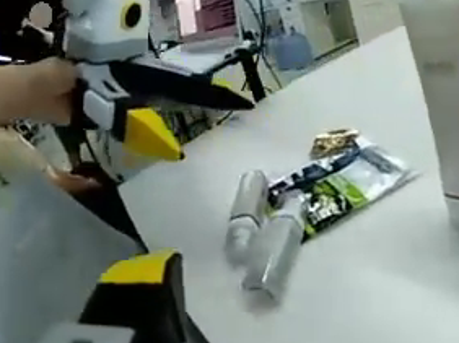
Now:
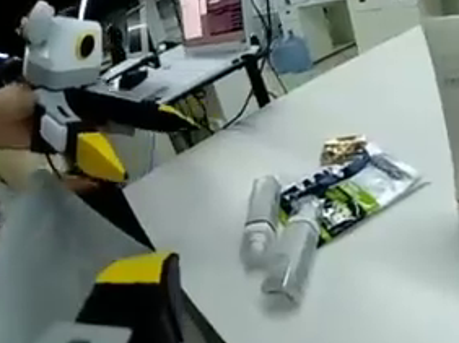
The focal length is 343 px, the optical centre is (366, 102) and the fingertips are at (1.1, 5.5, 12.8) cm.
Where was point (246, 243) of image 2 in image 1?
[230, 238]
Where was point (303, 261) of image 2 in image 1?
[285, 257]
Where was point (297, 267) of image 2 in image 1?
[277, 263]
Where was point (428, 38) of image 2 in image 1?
[406, 20]
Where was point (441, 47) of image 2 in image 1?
[419, 30]
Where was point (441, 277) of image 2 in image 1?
[430, 274]
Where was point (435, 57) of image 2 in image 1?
[413, 41]
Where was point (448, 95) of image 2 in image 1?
[428, 80]
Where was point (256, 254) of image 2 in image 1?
[239, 249]
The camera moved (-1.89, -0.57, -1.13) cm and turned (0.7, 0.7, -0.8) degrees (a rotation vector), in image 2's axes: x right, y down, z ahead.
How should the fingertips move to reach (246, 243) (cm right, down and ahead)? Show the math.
In image 1: (230, 238)
Lens distortion: too large to triangulate
Estimated depth ≈ 29.7 cm
Right of the camera ≈ -11.6 cm
Down from the camera ≈ 13.7 cm
From the fingertips = (right, down, depth) - fingertips = (-11.6, 13.7, 29.7) - (1.1, 5.5, 12.8) = (-12.7, 8.2, 16.9) cm
Between the fingers? no
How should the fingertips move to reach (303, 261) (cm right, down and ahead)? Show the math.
In image 1: (285, 257)
Lens distortion: too large to triangulate
Estimated depth ≈ 26.5 cm
Right of the camera ≈ -5.4 cm
Down from the camera ≈ 13.6 cm
From the fingertips = (right, down, depth) - fingertips = (-5.4, 13.6, 26.5) - (1.1, 5.5, 12.8) = (-6.5, 8.1, 13.7) cm
Between the fingers? no
